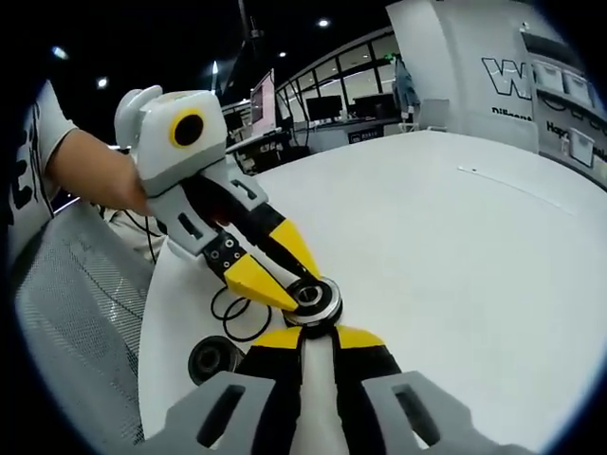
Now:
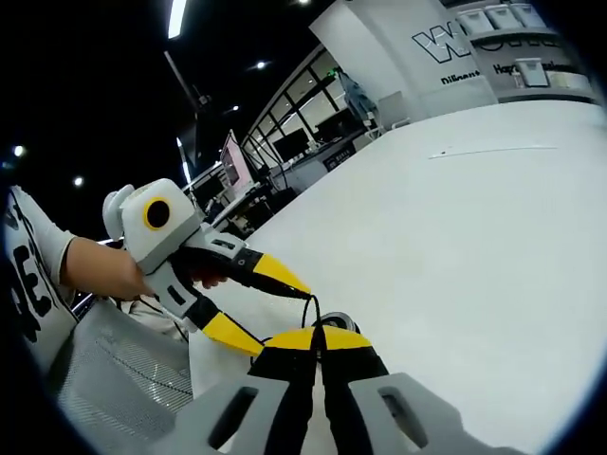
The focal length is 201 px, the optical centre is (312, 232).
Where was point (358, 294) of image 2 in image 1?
[351, 268]
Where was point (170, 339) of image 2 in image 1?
[140, 258]
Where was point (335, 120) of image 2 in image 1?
[374, 101]
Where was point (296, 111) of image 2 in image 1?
[340, 78]
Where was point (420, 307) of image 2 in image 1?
[413, 306]
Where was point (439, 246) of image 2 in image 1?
[447, 253]
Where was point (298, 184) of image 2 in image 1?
[316, 145]
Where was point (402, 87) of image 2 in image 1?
[452, 97]
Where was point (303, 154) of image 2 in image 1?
[331, 120]
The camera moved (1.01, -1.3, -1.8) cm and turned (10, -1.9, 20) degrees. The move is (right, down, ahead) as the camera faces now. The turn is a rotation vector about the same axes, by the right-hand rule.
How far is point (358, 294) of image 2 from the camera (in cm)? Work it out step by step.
In image 1: (351, 268)
Lens distortion: small
With the camera's turn undone = (351, 268) rotated by (-10, 1.9, -20) degrees = (376, 288)
Parallax in x = 376 - 358 = 18 px
Pixels from centre = 376 - 312 = 64 px
Depth = (focal length * move right - pixels from centre * move ahead) / parallax = (201 * 1.01 - 64 * (-1.8)) / 18 = (203.01 - (-115.2)) / 18 = 318.21 / 18 = 17.7 cm
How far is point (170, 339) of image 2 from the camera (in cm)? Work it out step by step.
In image 1: (140, 258)
Lens distortion: too large to triangulate
Estimated depth ≈ 25.0 cm
